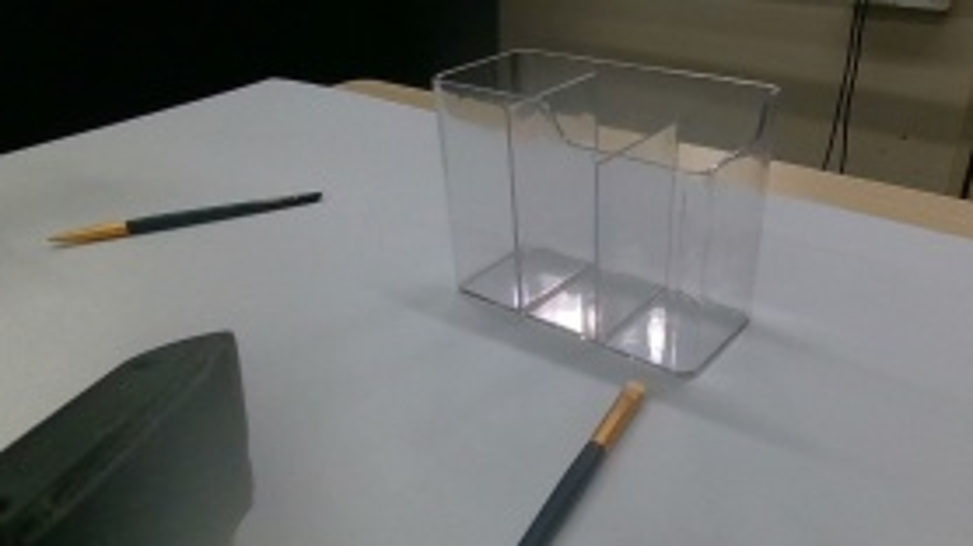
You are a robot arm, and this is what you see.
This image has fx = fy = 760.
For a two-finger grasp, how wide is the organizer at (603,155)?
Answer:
13.1 centimeters
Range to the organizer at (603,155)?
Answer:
27.1 centimeters
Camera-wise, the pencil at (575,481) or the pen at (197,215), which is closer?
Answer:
the pencil
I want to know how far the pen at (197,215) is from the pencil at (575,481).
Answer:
30.4 centimeters
